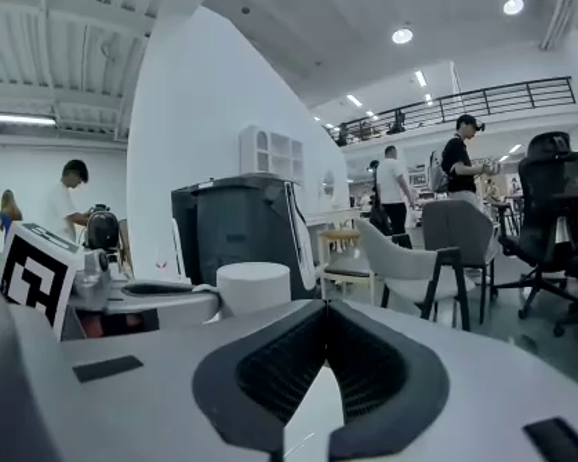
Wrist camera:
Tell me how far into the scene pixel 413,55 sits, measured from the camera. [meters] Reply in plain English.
From where the picture was taken, pixel 413,55 is about 3.883 meters away.
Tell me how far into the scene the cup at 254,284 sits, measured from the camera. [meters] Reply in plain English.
From where the picture was taken, the cup at 254,284 is about 0.206 meters away.
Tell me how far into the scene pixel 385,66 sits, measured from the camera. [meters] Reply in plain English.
From where the picture was taken, pixel 385,66 is about 4.562 meters away.
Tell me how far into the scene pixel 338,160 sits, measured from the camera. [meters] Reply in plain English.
From where the picture was taken, pixel 338,160 is about 4.568 meters away.
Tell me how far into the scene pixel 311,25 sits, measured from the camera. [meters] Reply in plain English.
From where the picture was taken, pixel 311,25 is about 4.088 meters away.
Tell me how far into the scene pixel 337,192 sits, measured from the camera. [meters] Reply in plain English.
From where the picture was taken, pixel 337,192 is about 4.294 meters away.
